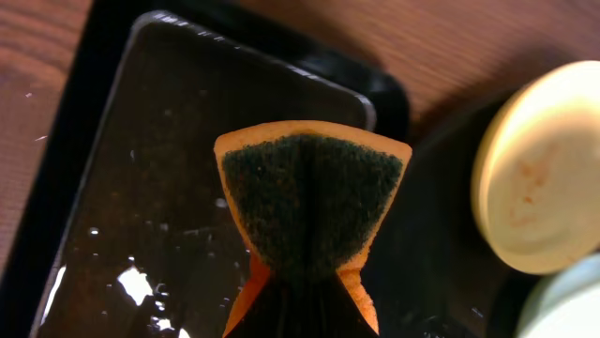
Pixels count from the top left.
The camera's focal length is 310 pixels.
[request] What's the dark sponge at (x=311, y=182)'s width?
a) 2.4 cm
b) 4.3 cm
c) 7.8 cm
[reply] b
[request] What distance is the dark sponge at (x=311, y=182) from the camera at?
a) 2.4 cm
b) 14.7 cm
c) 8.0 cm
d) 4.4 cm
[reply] c
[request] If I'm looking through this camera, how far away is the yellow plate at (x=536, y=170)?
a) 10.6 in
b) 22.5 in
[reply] a
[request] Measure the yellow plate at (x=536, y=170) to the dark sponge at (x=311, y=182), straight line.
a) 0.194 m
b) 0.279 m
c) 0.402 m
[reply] b
